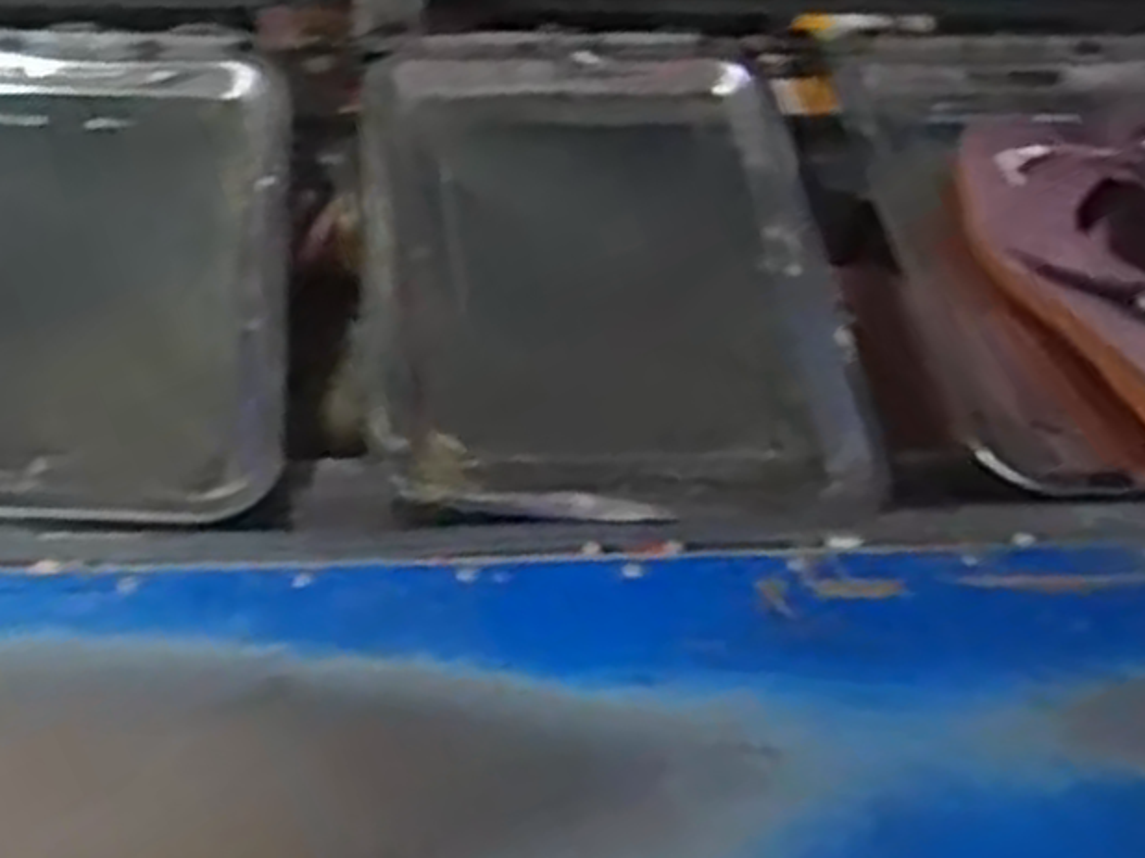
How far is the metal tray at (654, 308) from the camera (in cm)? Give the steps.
Endpoints: (359, 329), (851, 329)
Actual size: about 29.3 cm
Apparent size = 851 - 359 = 492 px
Focal length: about 1390 px
Distance from the camera = focal length * actual size / apparent size = 1390 * 29.3 / 492 = 82.8 cm
